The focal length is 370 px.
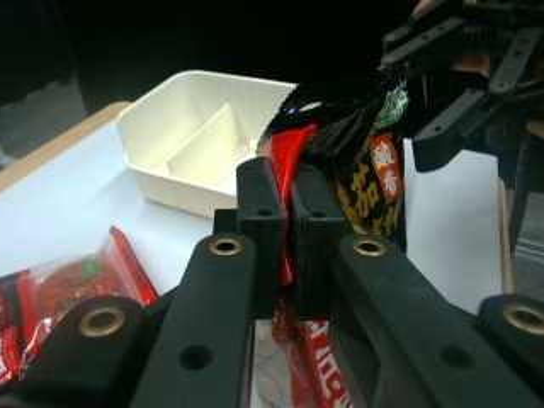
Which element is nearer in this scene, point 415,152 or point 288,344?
point 288,344

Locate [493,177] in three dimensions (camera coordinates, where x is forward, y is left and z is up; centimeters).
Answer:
(41.6, -24.2, 2.9)

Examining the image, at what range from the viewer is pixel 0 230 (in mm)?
356

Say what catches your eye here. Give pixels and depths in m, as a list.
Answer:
- packet (362, 162): 0.144 m

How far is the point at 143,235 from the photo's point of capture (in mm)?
352

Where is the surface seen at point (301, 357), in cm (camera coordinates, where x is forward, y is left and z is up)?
(10.5, -0.8, -4.4)

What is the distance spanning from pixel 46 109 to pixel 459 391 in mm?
2429

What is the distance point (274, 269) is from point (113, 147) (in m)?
0.46

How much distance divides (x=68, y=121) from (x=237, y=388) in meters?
2.20

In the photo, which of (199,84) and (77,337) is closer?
(77,337)

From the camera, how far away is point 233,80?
403 millimetres

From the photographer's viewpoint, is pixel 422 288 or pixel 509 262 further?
pixel 509 262

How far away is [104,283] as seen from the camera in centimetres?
28.2

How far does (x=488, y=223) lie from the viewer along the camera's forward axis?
36.1 cm

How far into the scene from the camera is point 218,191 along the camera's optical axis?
32.2 centimetres

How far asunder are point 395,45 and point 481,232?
8.30 inches

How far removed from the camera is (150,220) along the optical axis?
368mm

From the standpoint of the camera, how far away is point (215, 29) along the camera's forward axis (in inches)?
43.07
